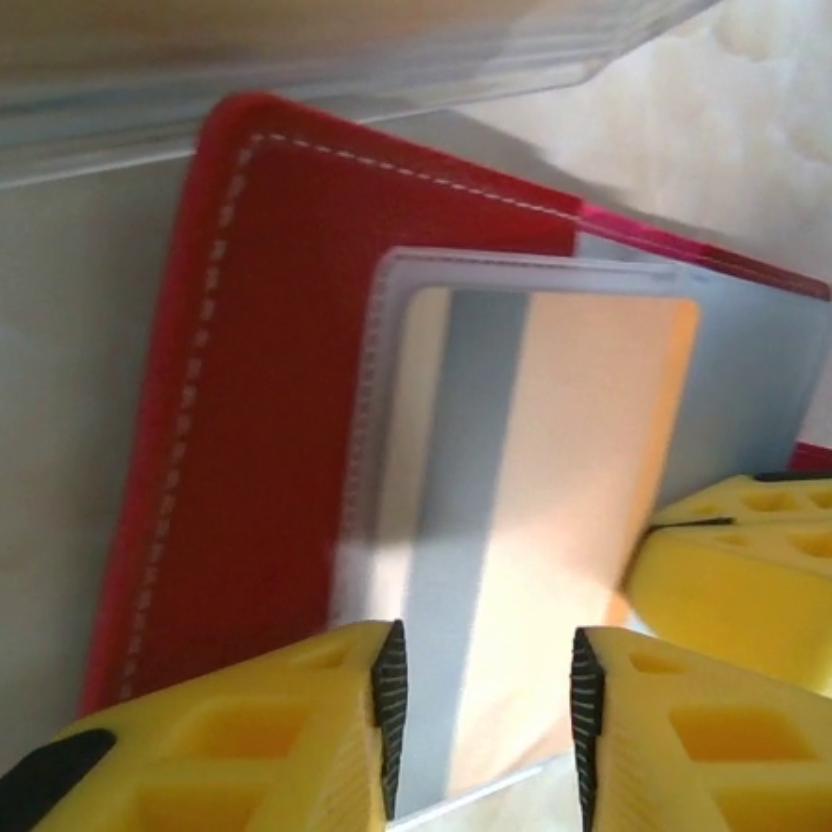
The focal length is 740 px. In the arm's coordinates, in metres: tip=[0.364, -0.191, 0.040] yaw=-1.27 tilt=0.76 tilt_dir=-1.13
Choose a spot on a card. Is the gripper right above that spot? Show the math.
Card: at (535, 496)
Spot straight below the gripper: (418, 605)
Gap right in the picture ≈ 0.021 m
Gap up in the picture ≈ 0.011 m
Picture right, in the arm's axes = (cos(yaw), sin(yaw)) = (cos(-1.27), sin(-1.27)) = (0.296, -0.955)
Picture up, in the arm's axes = (-sin(yaw), cos(yaw)) = (0.955, 0.296)
Move = gap right · picture right + gap up · picture up = 0.021 · (0.296, -0.955) + 0.011 · (0.955, 0.296) = (0.017, -0.017) m
Goal = tip + move = (0.364, -0.191) + (0.017, -0.017) = (0.381, -0.208) m
Distance to move = √(0.017² + (-0.017)²) = 0.024 m
Lined up (within 0.02 m)? 0.024 ≥ 0.02, so no
